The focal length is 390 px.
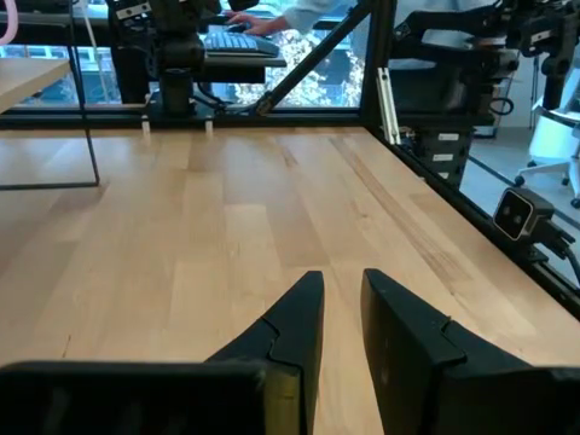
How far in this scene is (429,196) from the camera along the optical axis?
1.687ft

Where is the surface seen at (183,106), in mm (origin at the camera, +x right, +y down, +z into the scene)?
(-188, -196, 702)

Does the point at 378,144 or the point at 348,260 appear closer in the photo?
the point at 348,260

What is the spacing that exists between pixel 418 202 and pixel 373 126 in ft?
1.046

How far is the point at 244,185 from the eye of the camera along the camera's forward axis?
1.709 ft

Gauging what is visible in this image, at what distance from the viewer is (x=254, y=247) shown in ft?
1.294

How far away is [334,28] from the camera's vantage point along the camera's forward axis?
70.4 cm

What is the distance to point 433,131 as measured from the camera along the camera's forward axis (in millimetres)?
805

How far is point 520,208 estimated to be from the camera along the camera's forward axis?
1.285ft

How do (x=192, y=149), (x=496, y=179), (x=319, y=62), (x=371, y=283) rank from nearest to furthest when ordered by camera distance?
(x=371, y=283) < (x=192, y=149) < (x=319, y=62) < (x=496, y=179)

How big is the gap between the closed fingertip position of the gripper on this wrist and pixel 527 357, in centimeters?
25.1

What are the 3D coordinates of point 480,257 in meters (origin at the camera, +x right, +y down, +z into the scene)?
(0.196, 0.042, 0.392)

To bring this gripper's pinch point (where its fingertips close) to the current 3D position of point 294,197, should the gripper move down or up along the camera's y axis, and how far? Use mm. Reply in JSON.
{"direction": "up", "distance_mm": 45}

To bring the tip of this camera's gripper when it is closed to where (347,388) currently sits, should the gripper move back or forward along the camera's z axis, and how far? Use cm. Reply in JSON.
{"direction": "forward", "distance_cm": 14.4}

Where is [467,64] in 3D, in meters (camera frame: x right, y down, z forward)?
(0.356, -0.307, 0.767)

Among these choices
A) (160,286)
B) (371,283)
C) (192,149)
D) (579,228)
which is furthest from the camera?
(579,228)

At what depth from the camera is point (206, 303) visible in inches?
12.62

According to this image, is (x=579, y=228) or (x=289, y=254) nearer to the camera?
(x=289, y=254)

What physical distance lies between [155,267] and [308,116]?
1.627 feet

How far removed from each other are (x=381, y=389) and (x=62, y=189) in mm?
512

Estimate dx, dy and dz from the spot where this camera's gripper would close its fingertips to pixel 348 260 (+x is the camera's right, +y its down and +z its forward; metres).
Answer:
(0.042, 0.022, 0.272)

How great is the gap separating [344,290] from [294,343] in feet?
0.930

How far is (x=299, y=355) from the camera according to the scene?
60 millimetres

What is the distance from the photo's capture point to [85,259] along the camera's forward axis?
36.6 centimetres

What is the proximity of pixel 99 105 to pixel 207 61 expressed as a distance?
0.829 feet

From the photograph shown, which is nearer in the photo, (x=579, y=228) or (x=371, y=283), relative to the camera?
(x=371, y=283)

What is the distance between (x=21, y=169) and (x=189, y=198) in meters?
0.246
